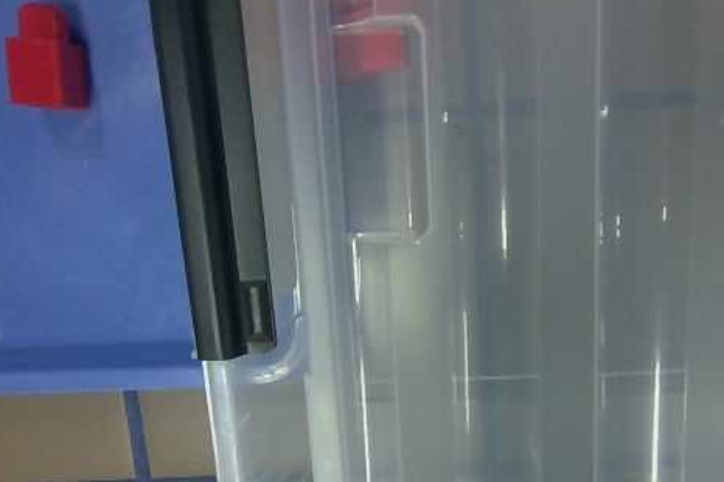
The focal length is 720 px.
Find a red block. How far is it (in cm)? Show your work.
Position in the image: (48, 70)
Opposite edges: (48, 2), (48, 108)
Size in pixels = 108 - 2 = 106 px
Actual size ≈ 5.9 cm
Depth = focal length × actual size / size in pixels = 720 × 5.9 / 106 = 40.1 cm
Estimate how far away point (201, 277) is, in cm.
26.6
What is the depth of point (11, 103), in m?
0.420
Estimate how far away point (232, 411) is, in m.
0.285
